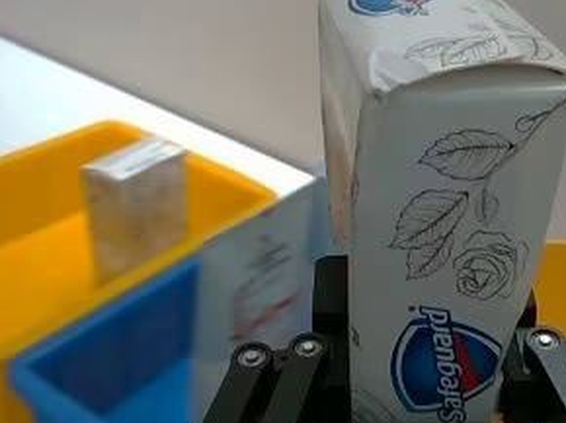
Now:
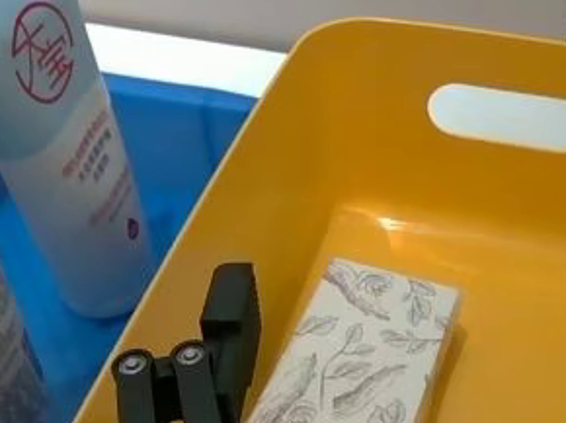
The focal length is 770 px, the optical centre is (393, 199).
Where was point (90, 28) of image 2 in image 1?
hidden
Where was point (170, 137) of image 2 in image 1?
hidden
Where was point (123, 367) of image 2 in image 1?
on the gripper
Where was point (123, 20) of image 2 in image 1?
hidden
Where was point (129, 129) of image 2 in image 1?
hidden
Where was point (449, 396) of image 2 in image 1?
out of view
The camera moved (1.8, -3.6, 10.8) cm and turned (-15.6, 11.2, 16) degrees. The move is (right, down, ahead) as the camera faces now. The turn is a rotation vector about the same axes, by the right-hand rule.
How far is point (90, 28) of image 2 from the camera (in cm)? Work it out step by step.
Same point in image 1: hidden, so can't triangulate
Depth ≈ 56.7 cm
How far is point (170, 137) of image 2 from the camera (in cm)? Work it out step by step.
Same point in image 1: hidden, so can't triangulate
Depth ≈ 40.8 cm
